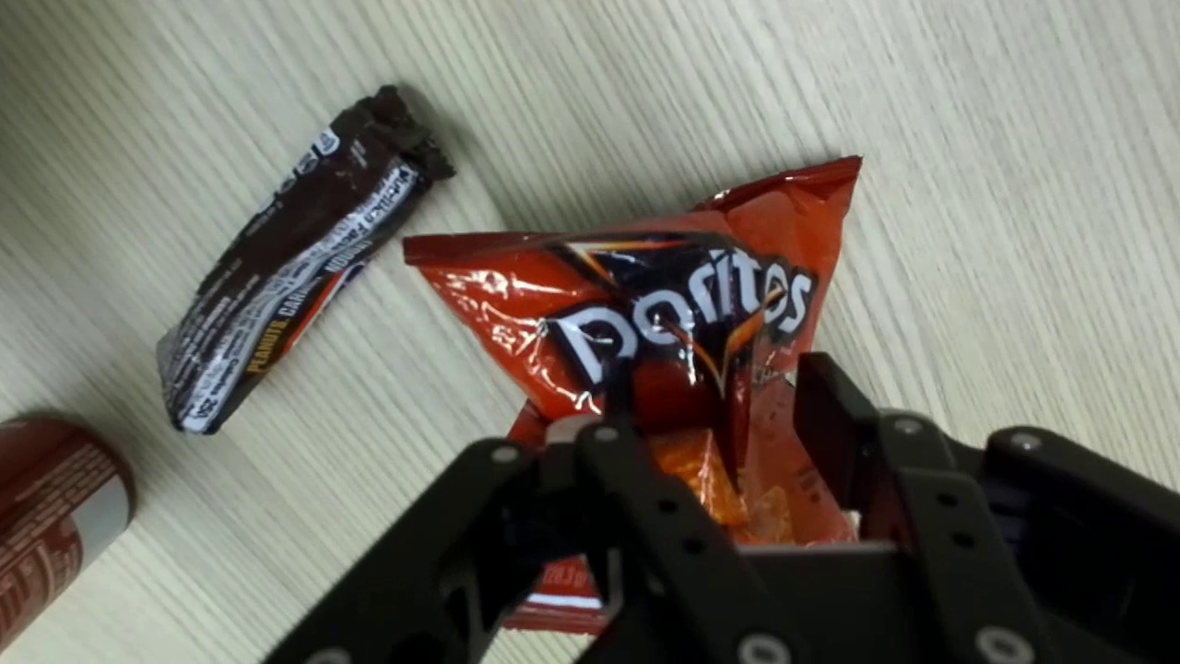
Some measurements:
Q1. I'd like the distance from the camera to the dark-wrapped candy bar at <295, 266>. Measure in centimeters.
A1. Approximately 19.7 centimeters.

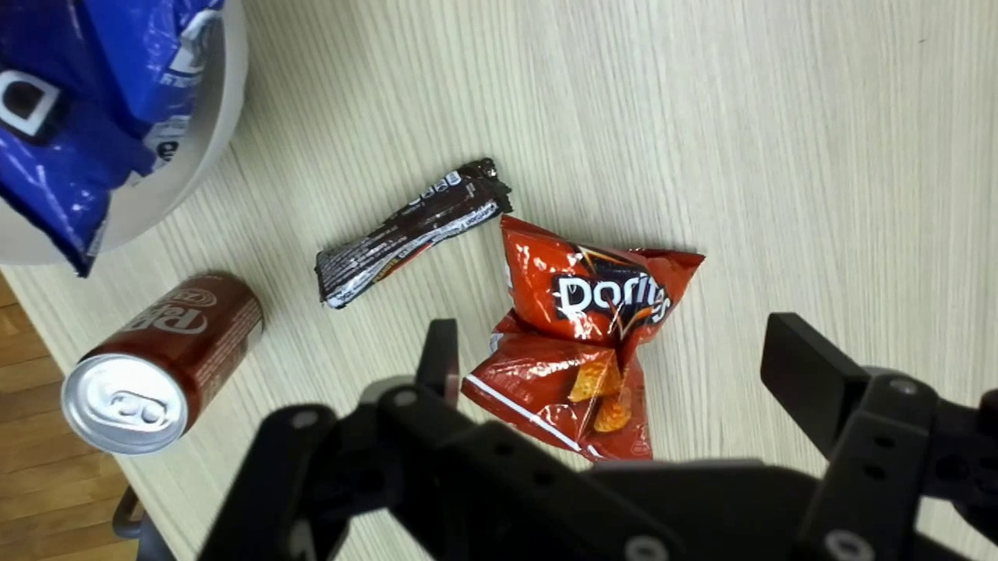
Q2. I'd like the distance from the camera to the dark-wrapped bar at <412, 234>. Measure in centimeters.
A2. Approximately 32.8 centimeters.

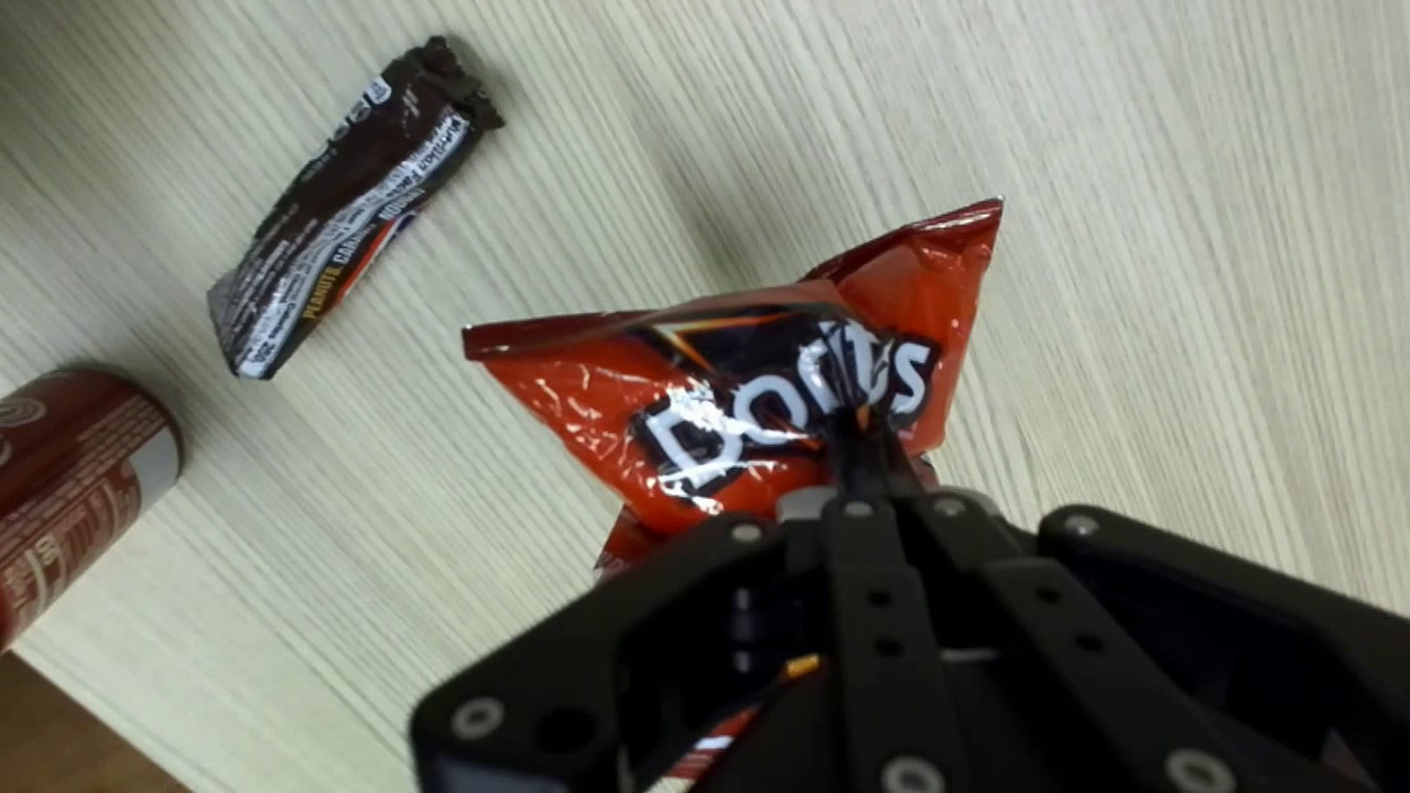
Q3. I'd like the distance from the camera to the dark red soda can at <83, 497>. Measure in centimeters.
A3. Approximately 24.5 centimeters.

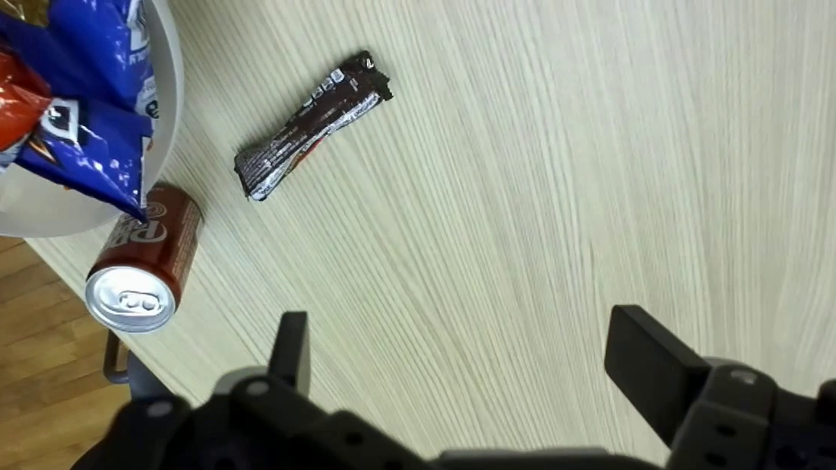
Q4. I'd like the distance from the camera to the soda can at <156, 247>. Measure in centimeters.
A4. Approximately 35.4 centimeters.

